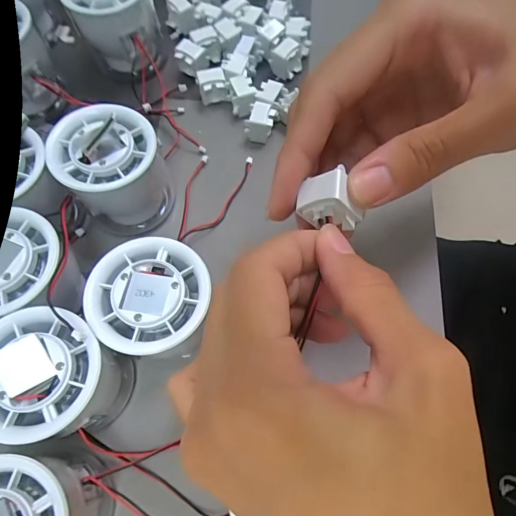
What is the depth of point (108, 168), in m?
0.189
